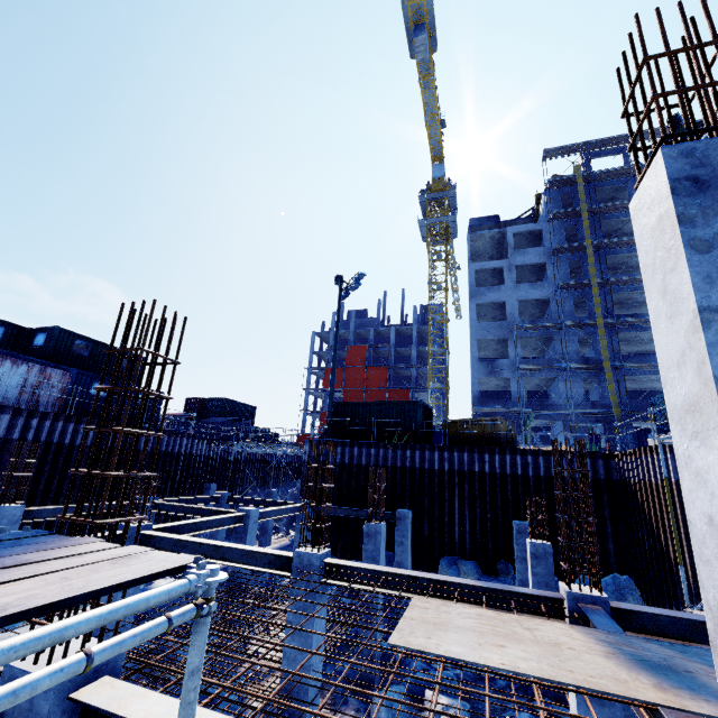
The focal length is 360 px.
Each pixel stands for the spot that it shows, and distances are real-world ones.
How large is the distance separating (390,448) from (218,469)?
1911 centimetres

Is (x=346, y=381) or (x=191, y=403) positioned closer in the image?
(x=191, y=403)

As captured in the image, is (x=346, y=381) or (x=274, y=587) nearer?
(x=274, y=587)

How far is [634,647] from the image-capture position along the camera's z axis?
13.8ft

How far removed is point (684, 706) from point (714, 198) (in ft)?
13.8

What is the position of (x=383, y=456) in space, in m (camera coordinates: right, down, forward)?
(1.34, 5.37, 19.88)

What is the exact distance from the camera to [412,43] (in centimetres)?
4256

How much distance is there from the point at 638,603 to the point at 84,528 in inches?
639

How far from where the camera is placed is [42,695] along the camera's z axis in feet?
8.98

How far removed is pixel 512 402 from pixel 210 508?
2797 cm

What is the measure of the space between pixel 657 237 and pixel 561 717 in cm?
1181

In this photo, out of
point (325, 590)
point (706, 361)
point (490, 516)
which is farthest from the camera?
point (490, 516)

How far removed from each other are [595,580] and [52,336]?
2636 cm

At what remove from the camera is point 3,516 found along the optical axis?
10.4 meters

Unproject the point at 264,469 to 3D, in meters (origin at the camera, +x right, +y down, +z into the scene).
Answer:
(-10.13, 11.80, 38.34)

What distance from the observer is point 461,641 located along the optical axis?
409 cm

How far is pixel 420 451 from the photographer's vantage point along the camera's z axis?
19.4 m

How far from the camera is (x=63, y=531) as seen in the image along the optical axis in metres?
16.1

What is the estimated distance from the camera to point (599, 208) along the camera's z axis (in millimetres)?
35094

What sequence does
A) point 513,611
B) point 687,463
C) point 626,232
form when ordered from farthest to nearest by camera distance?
point 626,232, point 513,611, point 687,463

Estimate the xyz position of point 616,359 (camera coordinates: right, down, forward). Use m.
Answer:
(22.83, 0.05, 31.83)

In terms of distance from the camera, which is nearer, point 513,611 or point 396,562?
point 513,611

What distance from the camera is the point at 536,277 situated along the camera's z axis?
4022cm
